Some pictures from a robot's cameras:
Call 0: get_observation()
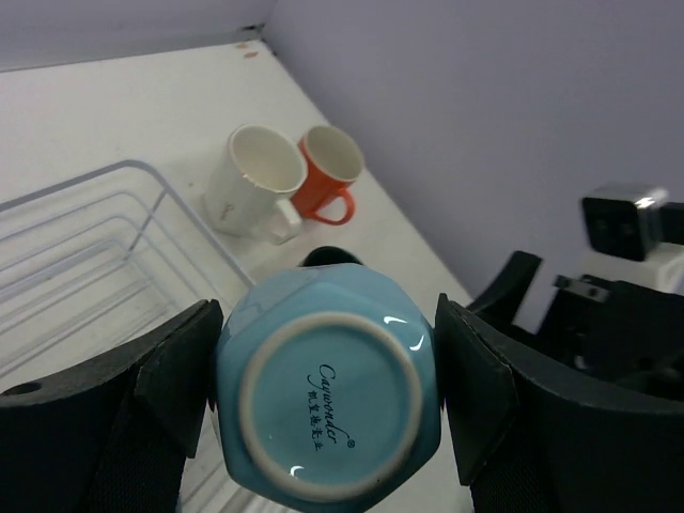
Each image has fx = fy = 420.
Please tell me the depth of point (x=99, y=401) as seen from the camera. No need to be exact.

0.08 m

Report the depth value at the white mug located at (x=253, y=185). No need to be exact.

0.39 m

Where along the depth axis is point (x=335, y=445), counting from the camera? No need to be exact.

0.11 m

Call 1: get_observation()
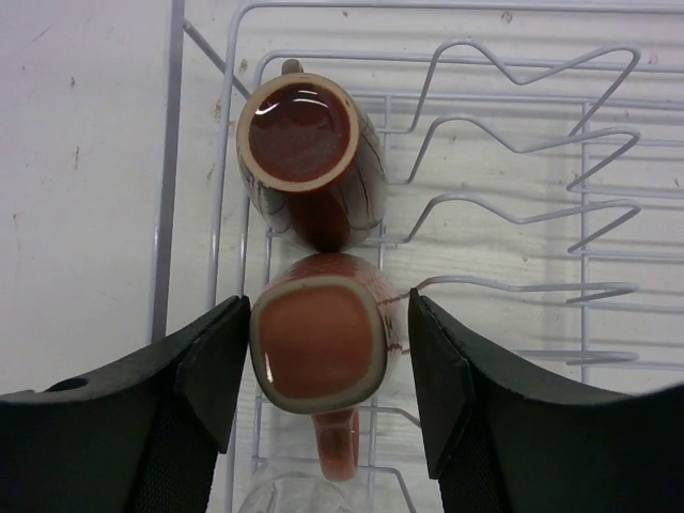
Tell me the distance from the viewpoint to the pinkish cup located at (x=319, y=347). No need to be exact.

0.14 m

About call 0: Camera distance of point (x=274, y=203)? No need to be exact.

0.42 m

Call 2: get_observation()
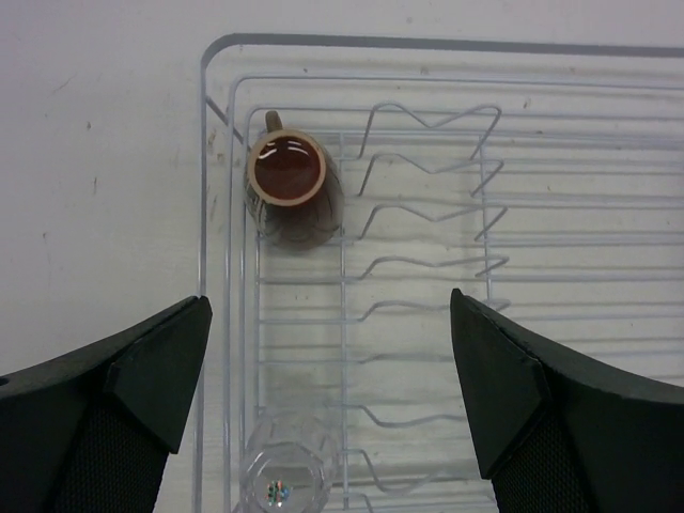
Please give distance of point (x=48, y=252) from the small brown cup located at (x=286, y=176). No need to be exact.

0.22 m

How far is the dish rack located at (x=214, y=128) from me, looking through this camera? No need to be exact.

0.33 m

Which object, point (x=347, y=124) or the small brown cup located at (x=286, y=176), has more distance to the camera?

point (x=347, y=124)

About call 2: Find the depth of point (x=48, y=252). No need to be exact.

0.31 m

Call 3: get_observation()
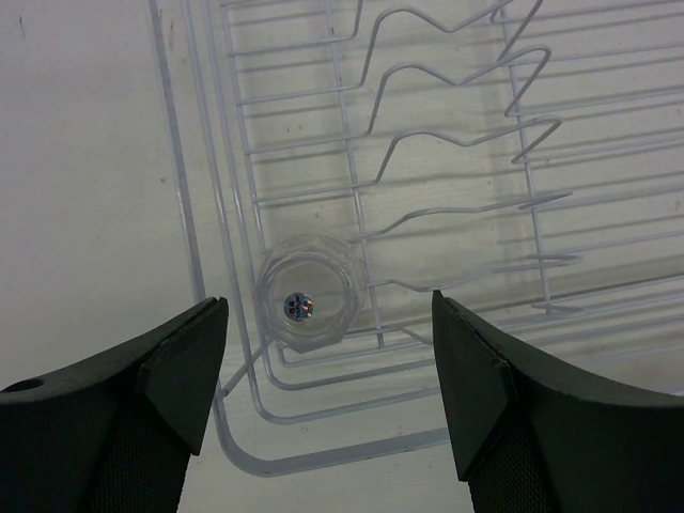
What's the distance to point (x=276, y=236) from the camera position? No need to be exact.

0.27 m

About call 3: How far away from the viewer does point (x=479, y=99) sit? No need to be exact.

0.28 m

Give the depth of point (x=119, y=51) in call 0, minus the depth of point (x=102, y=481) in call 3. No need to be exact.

0.45 m

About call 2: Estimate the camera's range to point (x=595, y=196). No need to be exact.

0.35 m

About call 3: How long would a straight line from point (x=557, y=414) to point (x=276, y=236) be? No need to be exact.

0.23 m

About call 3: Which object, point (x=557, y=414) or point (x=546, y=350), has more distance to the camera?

point (x=546, y=350)

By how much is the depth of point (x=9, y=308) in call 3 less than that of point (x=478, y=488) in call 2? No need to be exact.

0.05 m

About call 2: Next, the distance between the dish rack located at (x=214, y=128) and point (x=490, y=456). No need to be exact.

0.30 m

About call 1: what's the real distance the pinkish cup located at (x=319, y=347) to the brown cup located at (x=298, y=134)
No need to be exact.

0.07 m

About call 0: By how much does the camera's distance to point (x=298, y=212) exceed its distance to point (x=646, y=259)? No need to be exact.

0.30 m

